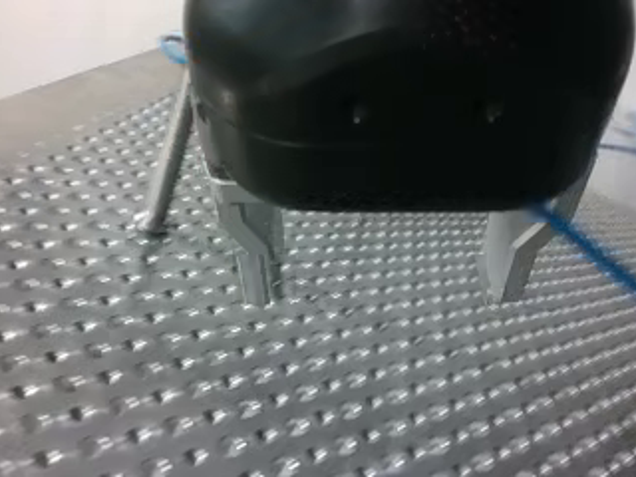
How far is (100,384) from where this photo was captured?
0.704 feet

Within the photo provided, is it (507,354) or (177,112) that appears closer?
(177,112)

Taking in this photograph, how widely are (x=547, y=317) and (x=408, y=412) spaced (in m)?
0.175

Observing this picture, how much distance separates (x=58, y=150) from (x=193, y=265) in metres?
0.122

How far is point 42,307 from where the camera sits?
23.8 centimetres

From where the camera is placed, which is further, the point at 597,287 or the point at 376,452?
the point at 597,287

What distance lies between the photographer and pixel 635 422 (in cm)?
31.7

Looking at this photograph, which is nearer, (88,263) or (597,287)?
(88,263)

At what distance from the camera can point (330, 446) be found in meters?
0.227

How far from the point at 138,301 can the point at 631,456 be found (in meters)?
0.246

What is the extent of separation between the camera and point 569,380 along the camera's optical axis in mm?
331

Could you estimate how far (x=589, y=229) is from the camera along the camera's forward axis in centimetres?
60.4

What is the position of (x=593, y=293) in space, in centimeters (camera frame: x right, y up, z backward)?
(21.2, -4.2, -45.7)

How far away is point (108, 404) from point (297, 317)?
105mm

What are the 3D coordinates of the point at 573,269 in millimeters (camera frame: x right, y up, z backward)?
(210, -25, -488)

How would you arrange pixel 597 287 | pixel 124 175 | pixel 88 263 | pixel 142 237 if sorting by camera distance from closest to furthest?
pixel 88 263 → pixel 142 237 → pixel 124 175 → pixel 597 287

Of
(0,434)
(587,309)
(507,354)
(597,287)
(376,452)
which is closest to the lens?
(0,434)

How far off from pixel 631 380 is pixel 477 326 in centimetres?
10.1

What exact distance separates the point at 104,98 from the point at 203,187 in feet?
0.422

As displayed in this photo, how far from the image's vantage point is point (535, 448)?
10.58 inches

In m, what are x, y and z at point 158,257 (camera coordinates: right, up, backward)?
(-0.077, -0.009, -0.295)

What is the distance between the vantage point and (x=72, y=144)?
368 mm

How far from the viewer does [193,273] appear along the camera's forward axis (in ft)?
0.968
